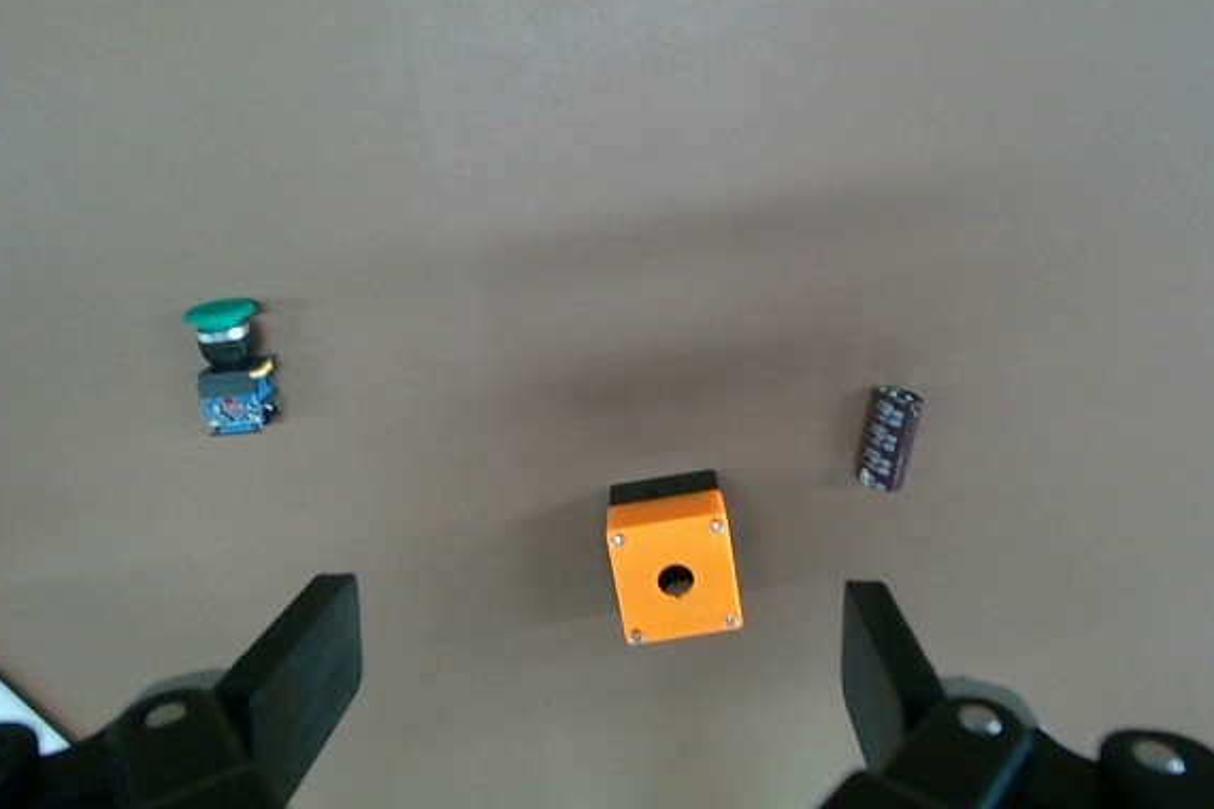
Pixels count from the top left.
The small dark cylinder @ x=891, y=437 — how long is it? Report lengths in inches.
I make the small dark cylinder @ x=891, y=437 about 2.7 inches.
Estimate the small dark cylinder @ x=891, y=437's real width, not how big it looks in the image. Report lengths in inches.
I'd say 1.3 inches.
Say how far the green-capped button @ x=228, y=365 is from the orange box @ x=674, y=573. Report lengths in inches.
11.7 inches
